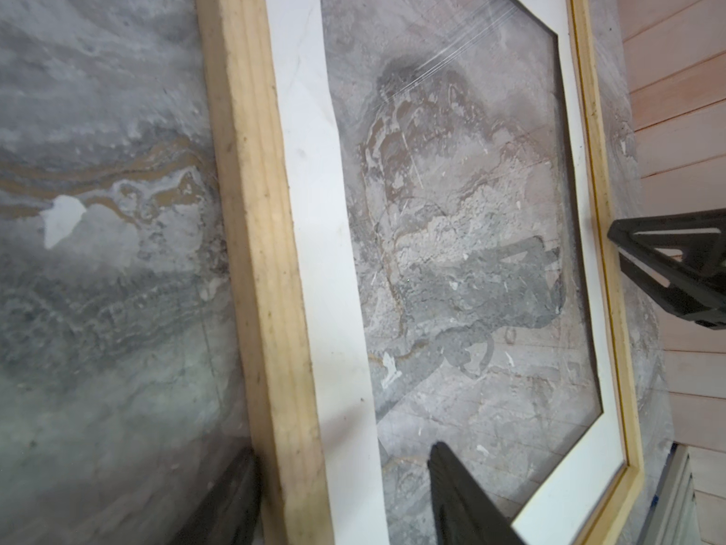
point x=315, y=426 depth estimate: 9.6 centimeters
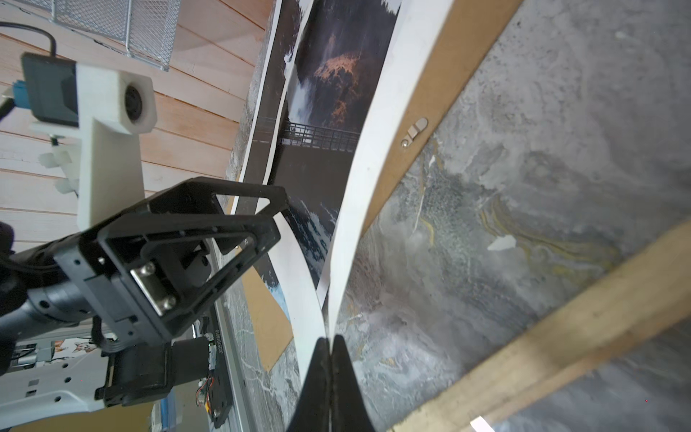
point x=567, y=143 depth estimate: 11.0 centimeters
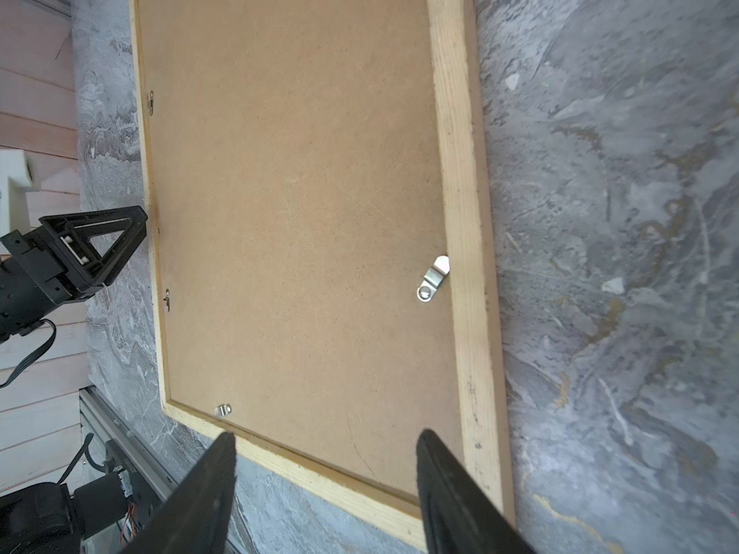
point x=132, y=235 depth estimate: 27.2 centimeters
